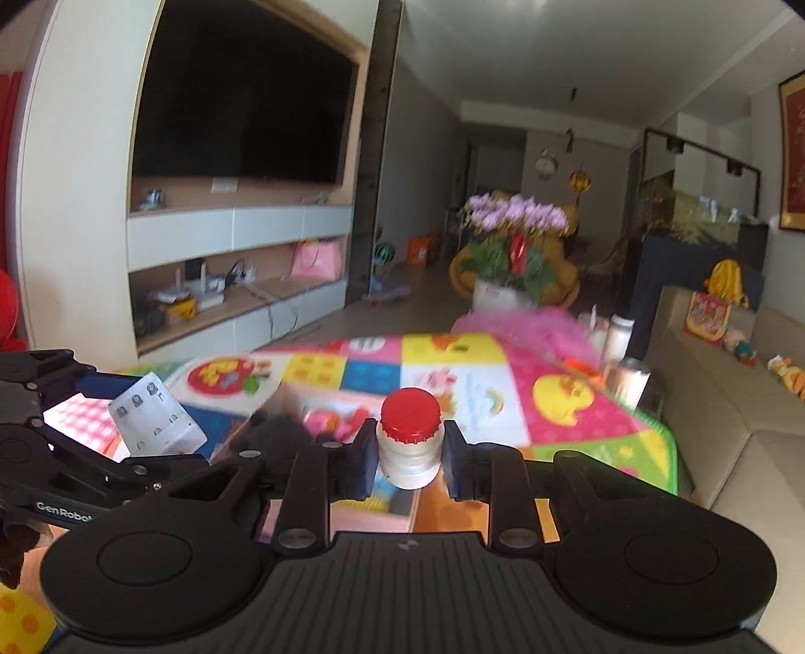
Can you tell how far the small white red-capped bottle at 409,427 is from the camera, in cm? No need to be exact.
I'd say 11 centimeters.
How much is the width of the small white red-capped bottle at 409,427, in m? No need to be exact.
0.02 meters
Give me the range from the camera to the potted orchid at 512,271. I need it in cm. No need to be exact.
The depth is 130 centimeters.
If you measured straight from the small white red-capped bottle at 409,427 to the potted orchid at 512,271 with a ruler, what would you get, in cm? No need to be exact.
It's about 128 centimeters.
